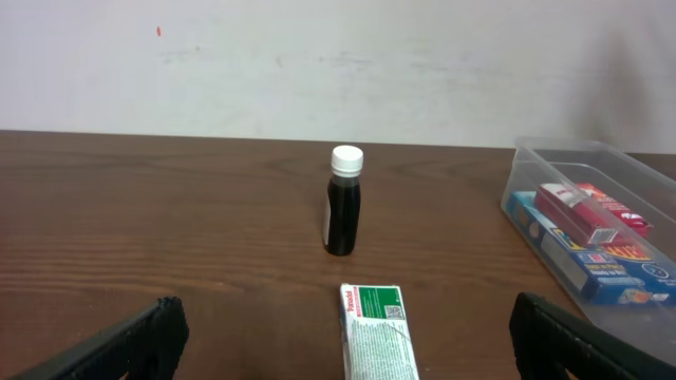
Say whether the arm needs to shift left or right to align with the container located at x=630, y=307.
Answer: Right, no doubt.
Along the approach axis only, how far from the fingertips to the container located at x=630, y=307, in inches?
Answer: 5.4 inches more.
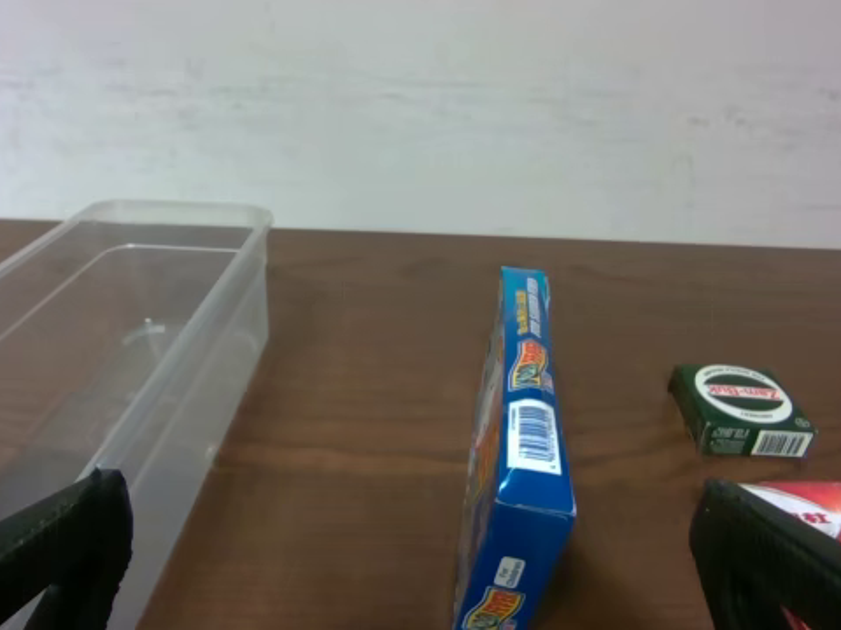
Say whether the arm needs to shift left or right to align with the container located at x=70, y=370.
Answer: Left, no doubt.
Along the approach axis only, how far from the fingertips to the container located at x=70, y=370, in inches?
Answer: 9.6 inches more.
